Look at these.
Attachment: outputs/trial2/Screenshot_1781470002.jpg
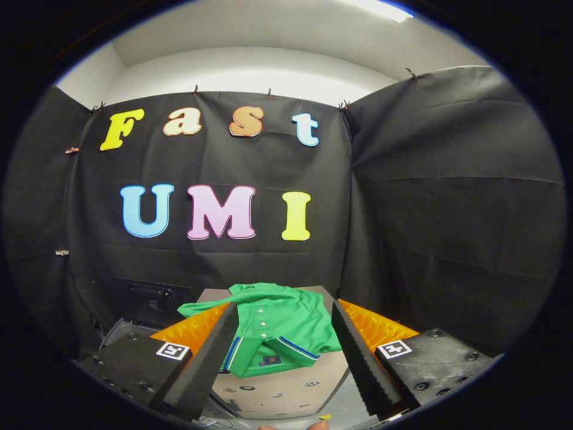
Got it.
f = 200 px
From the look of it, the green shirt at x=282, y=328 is 30 centimeters from the camera.
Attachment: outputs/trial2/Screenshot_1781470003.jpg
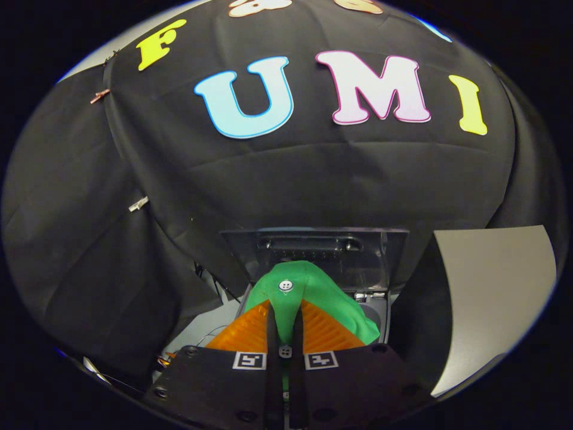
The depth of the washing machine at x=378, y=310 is 36 centimeters.
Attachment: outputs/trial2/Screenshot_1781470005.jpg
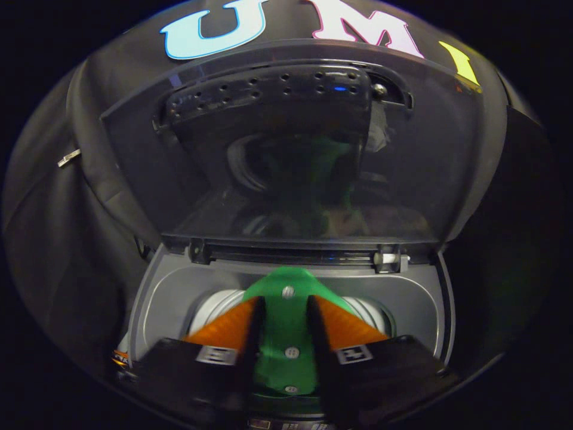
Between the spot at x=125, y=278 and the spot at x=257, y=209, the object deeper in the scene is the spot at x=125, y=278.
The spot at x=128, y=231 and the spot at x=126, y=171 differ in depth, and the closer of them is the spot at x=126, y=171.
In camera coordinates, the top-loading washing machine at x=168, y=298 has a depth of 20 centimeters.
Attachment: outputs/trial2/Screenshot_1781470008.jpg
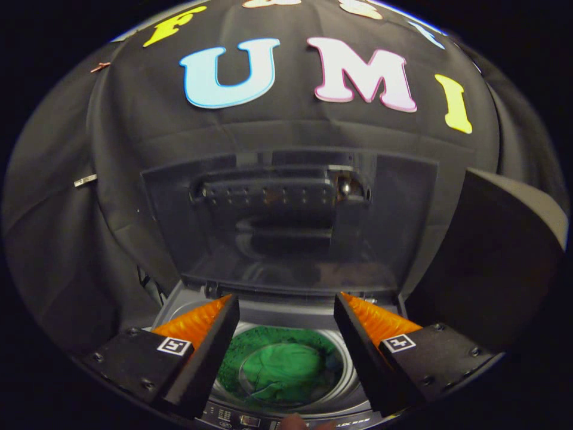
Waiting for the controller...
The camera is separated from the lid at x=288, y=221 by 20 centimeters.
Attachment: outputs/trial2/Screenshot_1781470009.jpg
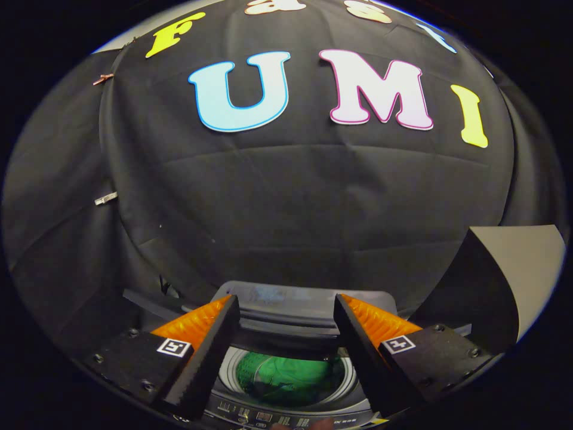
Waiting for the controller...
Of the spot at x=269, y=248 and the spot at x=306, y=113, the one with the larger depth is the spot at x=269, y=248.
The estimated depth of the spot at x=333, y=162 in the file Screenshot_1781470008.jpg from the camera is 17 centimeters.
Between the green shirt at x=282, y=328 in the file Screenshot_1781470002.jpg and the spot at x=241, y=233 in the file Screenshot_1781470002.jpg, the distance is 76 centimeters.
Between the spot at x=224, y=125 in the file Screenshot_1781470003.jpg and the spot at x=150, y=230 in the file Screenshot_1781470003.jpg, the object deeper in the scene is the spot at x=150, y=230 in the file Screenshot_1781470003.jpg.
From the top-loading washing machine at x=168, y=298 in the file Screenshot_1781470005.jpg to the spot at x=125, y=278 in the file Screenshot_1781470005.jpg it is 85 centimeters.
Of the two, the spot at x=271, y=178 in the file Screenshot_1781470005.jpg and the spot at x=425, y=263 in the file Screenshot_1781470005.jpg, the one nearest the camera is the spot at x=271, y=178 in the file Screenshot_1781470005.jpg.
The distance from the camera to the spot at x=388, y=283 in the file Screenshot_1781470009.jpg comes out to 71 centimeters.
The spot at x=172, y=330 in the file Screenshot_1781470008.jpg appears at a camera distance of 8 centimeters.
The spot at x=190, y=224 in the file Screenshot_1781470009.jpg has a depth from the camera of 67 centimeters.
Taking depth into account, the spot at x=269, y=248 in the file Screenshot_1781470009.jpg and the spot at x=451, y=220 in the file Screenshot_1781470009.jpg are 73 centimeters apart.
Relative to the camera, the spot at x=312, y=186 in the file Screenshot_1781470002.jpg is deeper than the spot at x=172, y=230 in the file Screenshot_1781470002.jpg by 23 centimeters.
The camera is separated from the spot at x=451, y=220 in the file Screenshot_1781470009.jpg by 57 centimeters.
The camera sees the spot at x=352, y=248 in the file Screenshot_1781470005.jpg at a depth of 19 centimeters.
